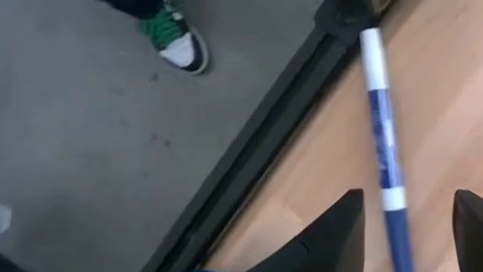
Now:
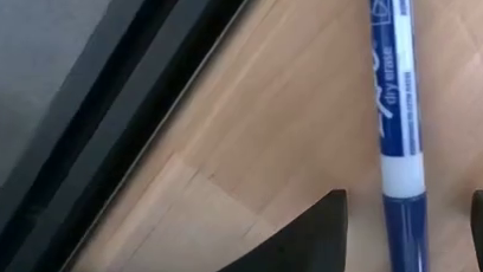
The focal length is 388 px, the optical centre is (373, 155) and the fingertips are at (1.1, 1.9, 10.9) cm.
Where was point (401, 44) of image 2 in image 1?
[388, 132]
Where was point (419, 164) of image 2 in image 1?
[402, 192]
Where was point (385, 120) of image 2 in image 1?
[381, 171]
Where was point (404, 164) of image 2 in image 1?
[393, 192]
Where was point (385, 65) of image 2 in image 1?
[381, 143]
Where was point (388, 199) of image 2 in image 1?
[386, 212]
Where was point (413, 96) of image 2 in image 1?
[396, 157]
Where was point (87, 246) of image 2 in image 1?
[216, 251]
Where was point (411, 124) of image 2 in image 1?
[396, 171]
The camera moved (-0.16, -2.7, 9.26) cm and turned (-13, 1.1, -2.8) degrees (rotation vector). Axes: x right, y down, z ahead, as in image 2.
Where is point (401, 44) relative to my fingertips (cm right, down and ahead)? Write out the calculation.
Same point in image 1: (388, 132)
Lens distortion: small
Corrected for the turn = (388, 132) rotated by (13, -1.1, 2.8) degrees = (384, 42)
Disparity in x = 384 − 401 = -17 px
Pixels from centre = 384 − 373 = 11 px
Depth = (focal length × move right − pixels from centre × move ahead) / disparity = (388 × (-0.16) − 11 × 9.26) / (-17) = (-62.08 − 101.86) / (-17) = -163.94 / (-17) = 9.6 cm
Right of the camera = (x − centre x) × depth / focal length = (401 − 373) × 9.6 / 388 = 0.7 cm
Down from the camera = (y − centre y) × depth / focal length = (44 − 155) × 9.6 / 388 = -2.7 cm
Offset = (right, down, depth) − fingertips = (0.7, -2.7, 9.6) − (1.1, 1.9, 10.9) = (-0.4, -4.6, -1.3) cm
Would the fingertips close on that exact spot? no
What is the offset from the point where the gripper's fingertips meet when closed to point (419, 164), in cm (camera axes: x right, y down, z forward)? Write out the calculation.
Same point in image 1: (402, 192)
Lens distortion: small
Corrected for the turn = (402, 192) rotated by (13, -1.1, 2.8) degrees = (395, 105)
Disparity in y = 105 − 164 = -59 px
Pixels from centre = 105 − 155 = -50 px
Depth = (focal length × move down − pixels from centre × move ahead) / disparity = (388 × (-2.7) − (-50) × 9.26) / (-59) = (-1047.6 − (-463)) / (-59) = -584.6 / (-59) = 9.9 cm
Right of the camera = (x − centre x) × depth / focal length = (419 − 373) × 9.9 / 388 = 1.2 cm
Down from the camera = (y − centre y) × depth / focal length = (164 − 155) × 9.9 / 388 = 0.2 cm
Offset = (right, down, depth) − fingertips = (1.2, 0.2, 9.9) − (1.1, 1.9, 10.9) = (0.1, -1.7, -1.0) cm
Would the fingertips close on that exact spot? no
